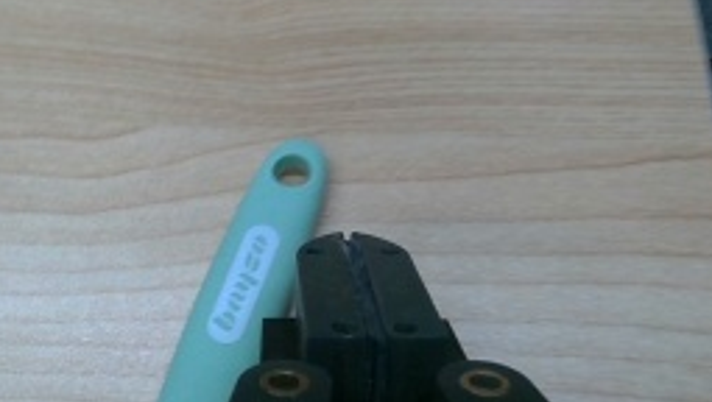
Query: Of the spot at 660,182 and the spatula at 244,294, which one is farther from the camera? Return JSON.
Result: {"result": "spot at 660,182"}
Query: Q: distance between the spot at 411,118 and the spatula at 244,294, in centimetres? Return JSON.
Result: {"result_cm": 6.4}
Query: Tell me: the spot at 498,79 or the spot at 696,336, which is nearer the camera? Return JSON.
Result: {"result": "spot at 696,336"}
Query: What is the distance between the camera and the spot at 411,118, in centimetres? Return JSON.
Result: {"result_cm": 14.2}
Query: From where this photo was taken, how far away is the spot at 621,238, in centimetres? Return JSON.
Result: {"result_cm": 13.1}
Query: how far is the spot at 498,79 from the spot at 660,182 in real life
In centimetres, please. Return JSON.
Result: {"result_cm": 4.1}
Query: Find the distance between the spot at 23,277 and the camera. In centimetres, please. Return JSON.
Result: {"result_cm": 12.3}
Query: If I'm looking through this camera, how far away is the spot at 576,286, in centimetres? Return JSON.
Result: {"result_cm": 12.6}
